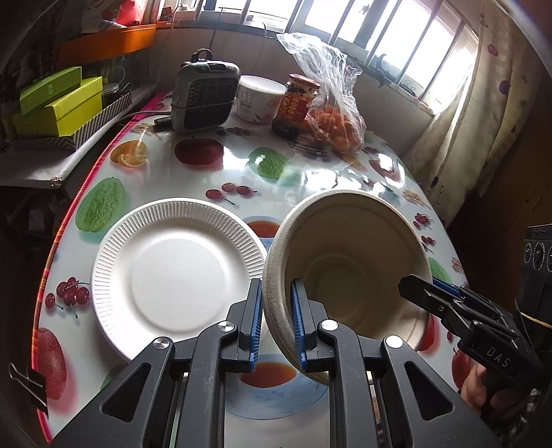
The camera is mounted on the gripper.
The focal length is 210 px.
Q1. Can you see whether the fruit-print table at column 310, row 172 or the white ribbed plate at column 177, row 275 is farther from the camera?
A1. The fruit-print table is farther.

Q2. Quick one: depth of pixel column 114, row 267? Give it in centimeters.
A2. About 15.4 cm.

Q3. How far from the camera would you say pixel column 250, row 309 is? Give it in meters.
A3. Pixel column 250, row 309 sits about 0.091 m away.

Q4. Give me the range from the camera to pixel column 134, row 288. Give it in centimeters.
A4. About 15.8 cm from the camera.

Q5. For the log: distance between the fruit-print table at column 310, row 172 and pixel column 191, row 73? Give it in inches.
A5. Just about 10.4 in.

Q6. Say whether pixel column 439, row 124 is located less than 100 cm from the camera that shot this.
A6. Yes.

